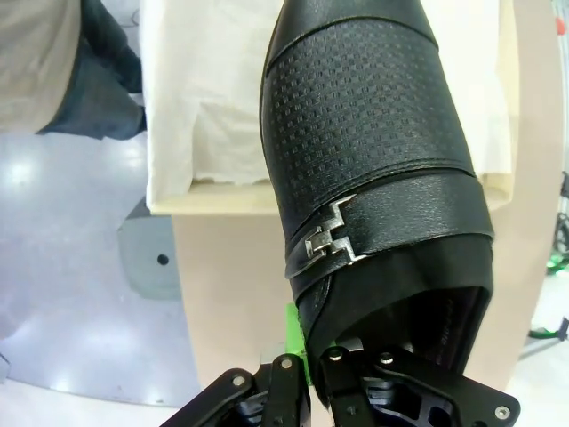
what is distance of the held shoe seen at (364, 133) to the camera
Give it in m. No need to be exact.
Around 0.10 metres.
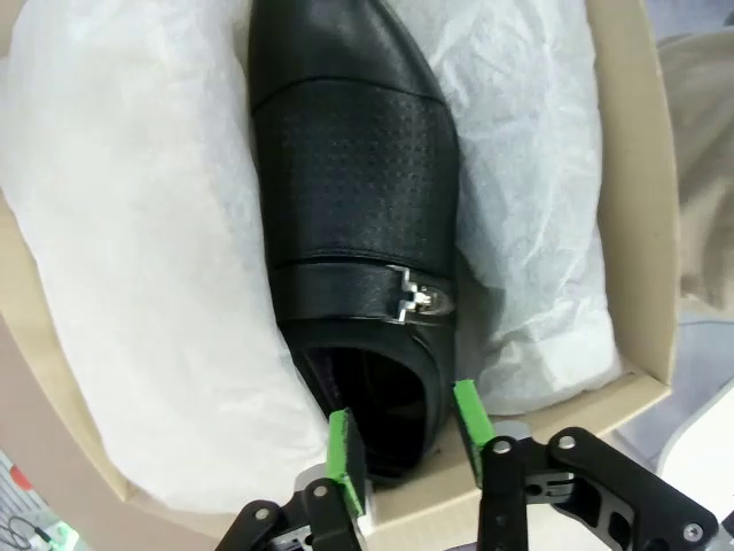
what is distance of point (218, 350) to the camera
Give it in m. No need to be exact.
Around 0.17 metres.
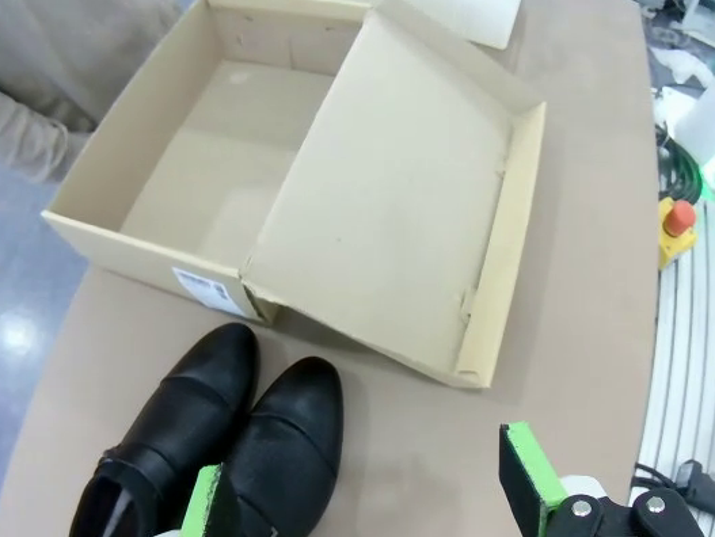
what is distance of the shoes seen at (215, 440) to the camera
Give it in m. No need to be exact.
Around 0.37 metres.
